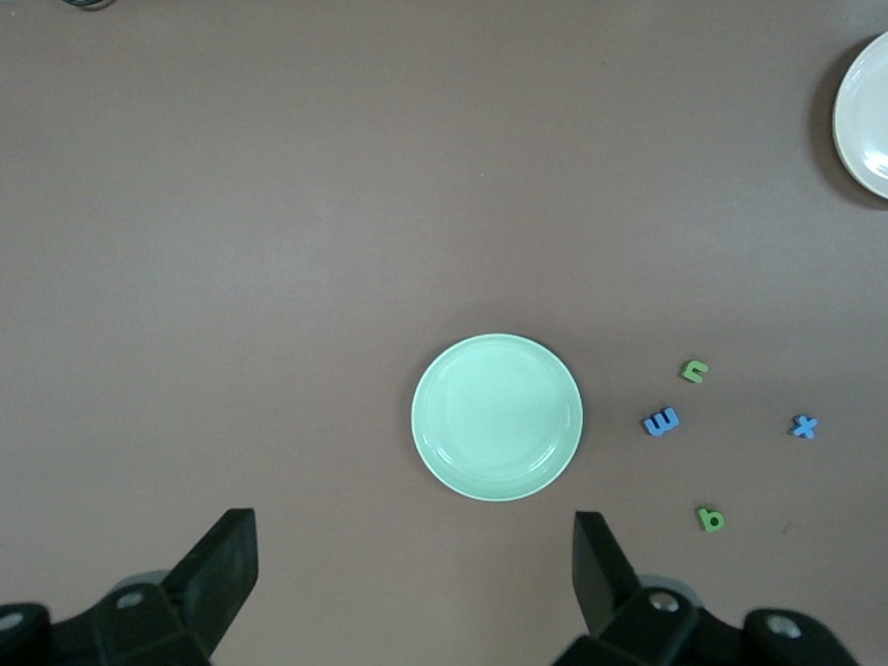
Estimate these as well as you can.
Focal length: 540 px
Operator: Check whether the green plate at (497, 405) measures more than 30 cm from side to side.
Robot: no
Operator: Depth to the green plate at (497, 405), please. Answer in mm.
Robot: 649 mm
